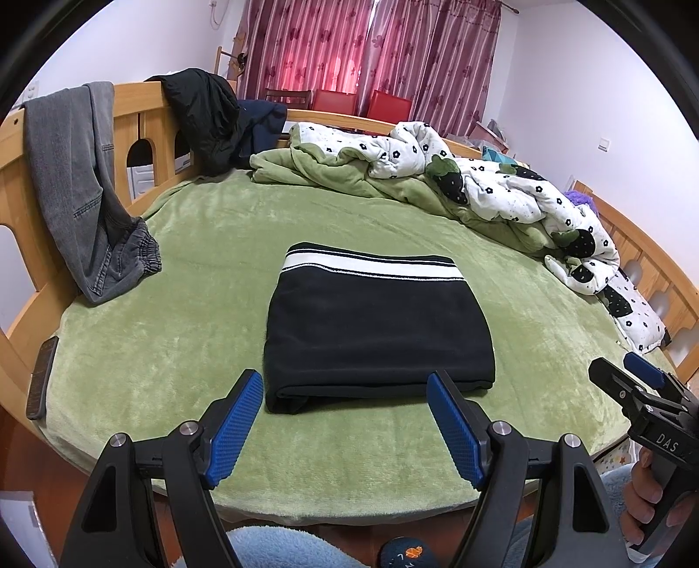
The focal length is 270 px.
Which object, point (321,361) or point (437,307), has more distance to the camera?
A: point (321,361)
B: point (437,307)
B: point (437,307)
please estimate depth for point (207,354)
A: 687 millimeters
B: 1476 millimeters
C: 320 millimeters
C: 320 millimeters
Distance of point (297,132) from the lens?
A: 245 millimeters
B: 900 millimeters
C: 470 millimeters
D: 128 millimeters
B: 900 millimeters
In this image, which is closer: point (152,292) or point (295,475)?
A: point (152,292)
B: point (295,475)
B: point (295,475)
